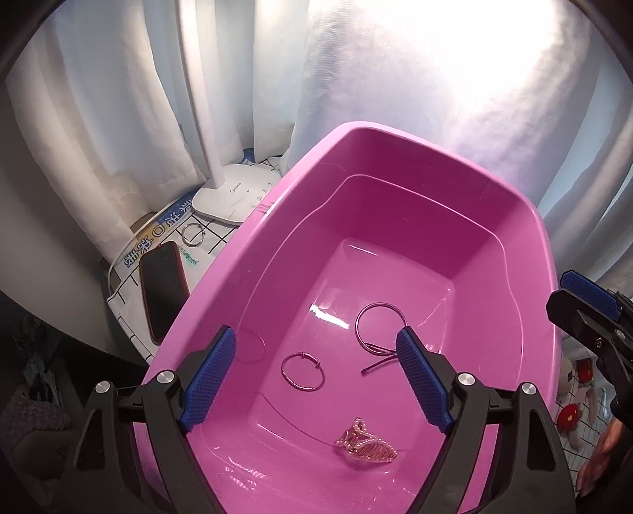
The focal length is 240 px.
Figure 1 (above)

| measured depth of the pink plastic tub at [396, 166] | 25 cm |
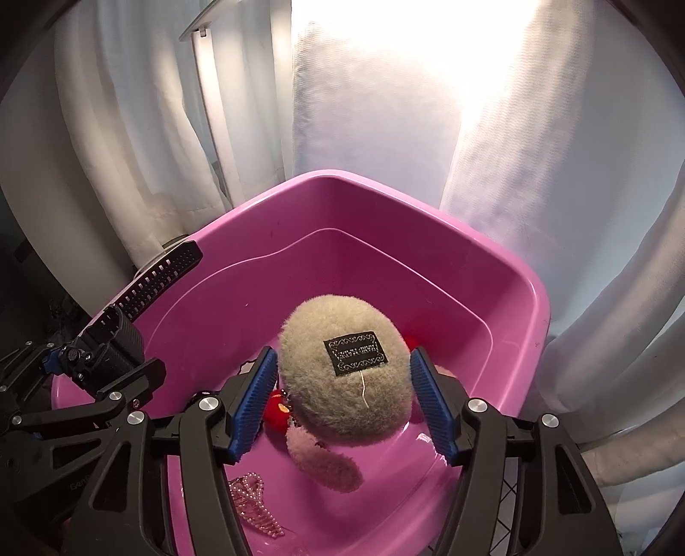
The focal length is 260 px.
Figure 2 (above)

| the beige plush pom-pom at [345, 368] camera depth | 11 cm |
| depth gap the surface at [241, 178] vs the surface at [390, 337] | 31 cm |
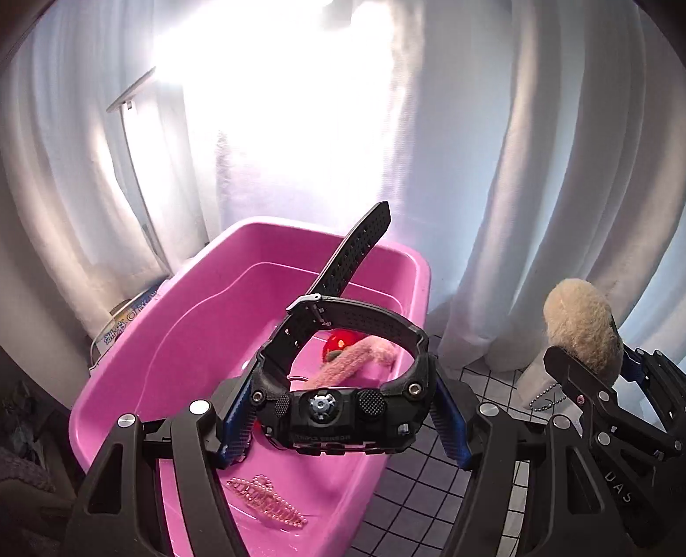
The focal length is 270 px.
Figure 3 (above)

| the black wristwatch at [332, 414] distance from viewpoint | 7 cm |
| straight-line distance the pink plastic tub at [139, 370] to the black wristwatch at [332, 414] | 25 cm |
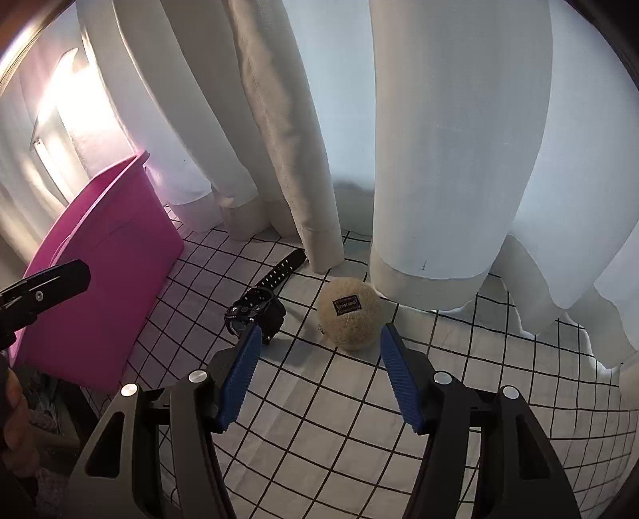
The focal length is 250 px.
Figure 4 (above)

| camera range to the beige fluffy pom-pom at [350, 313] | 22 cm |
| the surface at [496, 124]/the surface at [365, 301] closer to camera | the surface at [496, 124] |
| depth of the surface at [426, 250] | 19 cm |
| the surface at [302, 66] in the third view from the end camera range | 19 cm |
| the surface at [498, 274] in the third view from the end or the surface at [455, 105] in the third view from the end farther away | the surface at [455, 105] in the third view from the end |
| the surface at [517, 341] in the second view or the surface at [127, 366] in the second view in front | the surface at [127, 366] in the second view |
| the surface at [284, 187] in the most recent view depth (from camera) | 24 cm |
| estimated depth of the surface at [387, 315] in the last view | 26 cm |
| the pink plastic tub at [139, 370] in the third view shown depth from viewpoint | 20 cm |
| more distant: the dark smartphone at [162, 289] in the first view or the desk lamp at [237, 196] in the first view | the desk lamp |
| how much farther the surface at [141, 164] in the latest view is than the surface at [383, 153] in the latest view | 9 cm |
